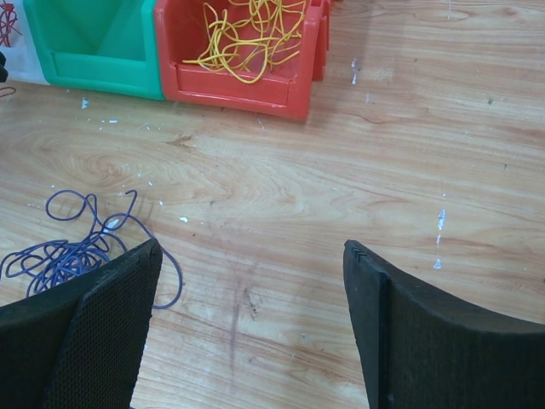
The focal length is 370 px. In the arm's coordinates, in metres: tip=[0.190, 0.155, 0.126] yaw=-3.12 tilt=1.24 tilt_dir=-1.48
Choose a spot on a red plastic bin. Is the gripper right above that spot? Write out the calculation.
Red plastic bin: at (279, 95)
Going straight down, the gripper lands at: (289, 289)
Gap right in the image: about 0.000 m
Gap up in the image: about 0.132 m
Image right, in the arm's axes = (cos(yaw), sin(yaw)) = (cos(-3.12), sin(-3.12)) = (-1.000, -0.022)
Image up, in the arm's axes = (-sin(yaw), cos(yaw)) = (0.022, -1.000)
Move = gap right * image right + gap up * image up = 0.000 * (-1.000, -0.022) + 0.132 * (0.022, -1.000) = (0.003, -0.132) m
Target = tip + move = (0.190, 0.155) + (0.003, -0.132) = (0.193, 0.023) m
Length of the move = sqrt(0.003^2 + (-0.132)^2) = 0.132 m
Lined up (within 0.02 m)? 0.132 >= 0.02, so no
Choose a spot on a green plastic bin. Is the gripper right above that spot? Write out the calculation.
Green plastic bin: at (94, 34)
Going straight down, the gripper lands at: (289, 289)
Gap right in the image: about -0.188 m
Gap up in the image: about 0.247 m
Image right, in the arm's axes = (cos(yaw), sin(yaw)) = (cos(-3.12), sin(-3.12)) = (-1.000, -0.022)
Image up, in the arm's axes = (-sin(yaw), cos(yaw)) = (0.022, -1.000)
Move = gap right * image right + gap up * image up = -0.188 * (-1.000, -0.022) + 0.247 * (0.022, -1.000) = (0.193, -0.243) m
Target = tip + move = (0.190, 0.155) + (0.193, -0.243) = (0.383, -0.088) m
Length of the move = sqrt(0.193^2 + (-0.243)^2) = 0.310 m
Lined up (within 0.02 m)? 0.310 >= 0.02, so no
